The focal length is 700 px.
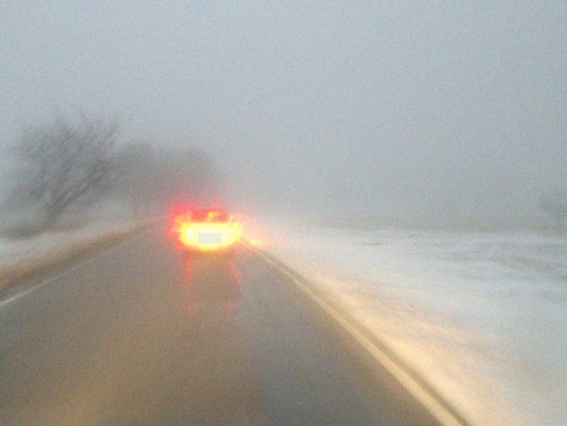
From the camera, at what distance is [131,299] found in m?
11.2

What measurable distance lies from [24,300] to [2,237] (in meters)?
22.3

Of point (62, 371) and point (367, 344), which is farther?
point (367, 344)

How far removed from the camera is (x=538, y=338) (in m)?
9.00

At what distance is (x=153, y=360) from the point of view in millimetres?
6917

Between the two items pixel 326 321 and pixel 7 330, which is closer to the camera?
pixel 7 330

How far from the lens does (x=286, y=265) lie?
58.5 ft

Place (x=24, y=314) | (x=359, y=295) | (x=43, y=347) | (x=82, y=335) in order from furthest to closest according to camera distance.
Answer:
(x=359, y=295), (x=24, y=314), (x=82, y=335), (x=43, y=347)

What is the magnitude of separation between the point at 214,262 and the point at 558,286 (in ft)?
31.3

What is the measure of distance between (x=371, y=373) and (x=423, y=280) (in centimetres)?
1002

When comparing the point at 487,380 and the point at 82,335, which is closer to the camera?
the point at 487,380

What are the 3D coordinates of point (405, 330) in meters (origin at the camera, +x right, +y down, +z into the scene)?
(1.48, 1.36, 8.68)

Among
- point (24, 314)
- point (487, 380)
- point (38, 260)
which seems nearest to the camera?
point (487, 380)

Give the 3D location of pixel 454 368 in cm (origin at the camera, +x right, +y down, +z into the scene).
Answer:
(158, 136, 659)

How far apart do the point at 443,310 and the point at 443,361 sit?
4277 mm

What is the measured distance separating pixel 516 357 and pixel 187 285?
717 centimetres

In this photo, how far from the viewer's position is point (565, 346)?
28.1ft

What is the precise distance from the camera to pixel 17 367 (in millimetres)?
6620

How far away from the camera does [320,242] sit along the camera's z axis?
102ft

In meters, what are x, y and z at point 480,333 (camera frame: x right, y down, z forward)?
(2.44, 1.42, 8.84)

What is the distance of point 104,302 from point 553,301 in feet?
26.4

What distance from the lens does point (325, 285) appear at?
13098 millimetres

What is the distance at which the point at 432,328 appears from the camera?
29.4 feet
